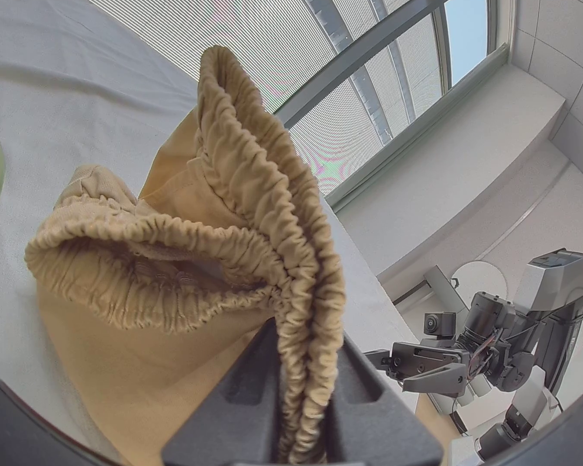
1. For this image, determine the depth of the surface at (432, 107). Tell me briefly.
From the lens, the surface at (432, 107) is about 1.63 meters away.
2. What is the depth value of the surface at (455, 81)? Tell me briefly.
The camera sees the surface at (455, 81) at a depth of 1.64 meters.
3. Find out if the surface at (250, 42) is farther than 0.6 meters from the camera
Yes
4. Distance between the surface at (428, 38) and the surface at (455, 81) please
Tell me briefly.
From the surface at (428, 38) to the surface at (455, 81) it is 0.77 meters.
